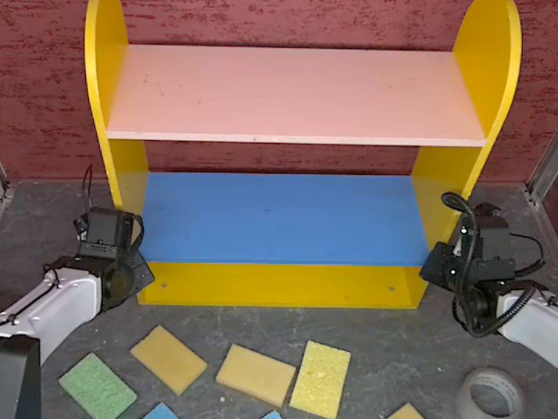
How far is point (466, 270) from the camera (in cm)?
75.6
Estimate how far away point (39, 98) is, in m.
1.098
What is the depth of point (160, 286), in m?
1.052
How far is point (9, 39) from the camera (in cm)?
100.6
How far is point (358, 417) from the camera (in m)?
0.909
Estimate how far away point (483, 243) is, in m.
0.753
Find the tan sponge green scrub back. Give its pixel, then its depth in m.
(178, 367), 0.947 m
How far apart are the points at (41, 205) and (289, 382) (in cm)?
65.2
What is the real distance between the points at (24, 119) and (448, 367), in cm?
93.7
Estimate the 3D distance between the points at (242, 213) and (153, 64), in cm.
29.5
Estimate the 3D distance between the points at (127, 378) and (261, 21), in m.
0.647
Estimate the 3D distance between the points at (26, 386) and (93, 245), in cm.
29.6
